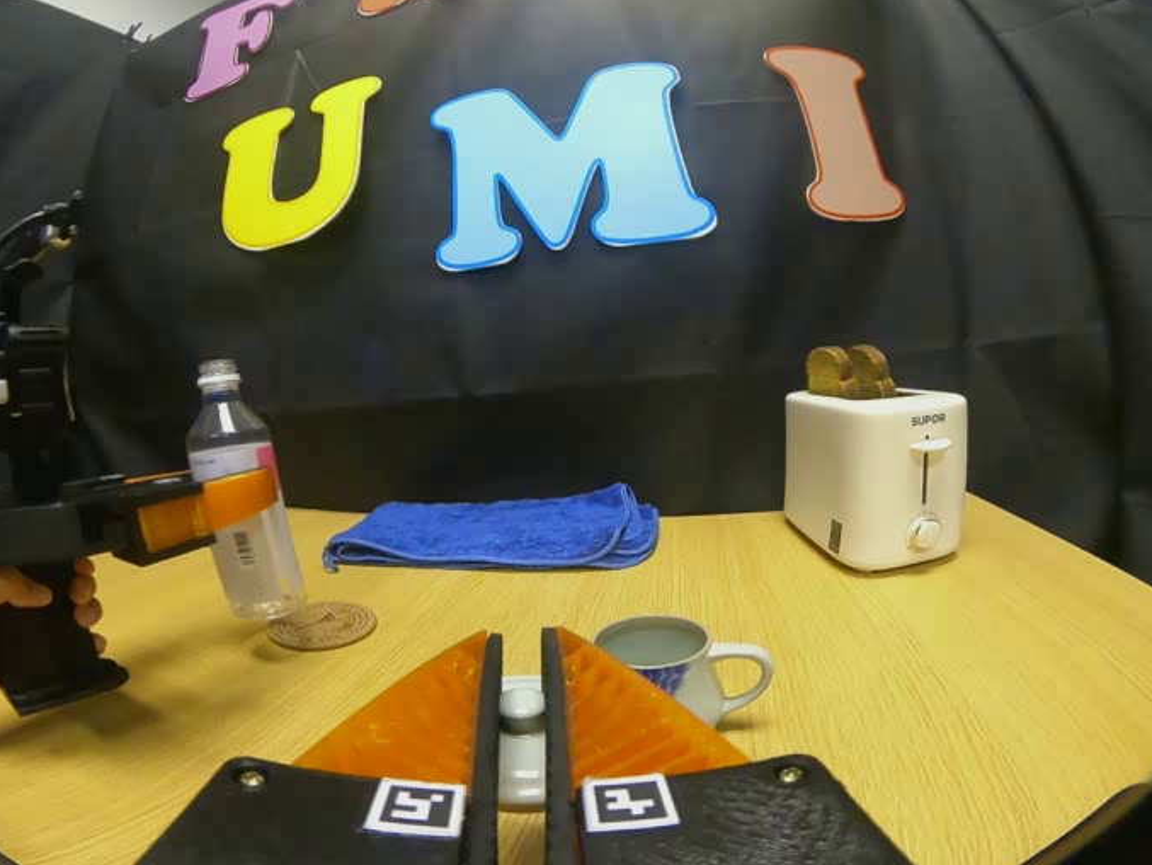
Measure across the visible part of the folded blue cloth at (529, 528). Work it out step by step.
Real span ≈ 34.8 cm
Edge pixels: (338, 533), (658, 526)
Span in the image = √((658 - 338)² + (533 - 526)²) = 320 px
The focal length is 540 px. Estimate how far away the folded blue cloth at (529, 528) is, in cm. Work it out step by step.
Distance = focal length · real span / span in the image = 540 · 34.8 / 320 = 58.7 cm
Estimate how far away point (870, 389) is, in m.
0.434
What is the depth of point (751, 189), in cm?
57.9
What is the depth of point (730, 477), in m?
0.615
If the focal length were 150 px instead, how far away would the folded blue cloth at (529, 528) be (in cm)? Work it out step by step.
Distance = focal length · real span / span in the image = 150 · 34.8 / 320 = 16.3 cm
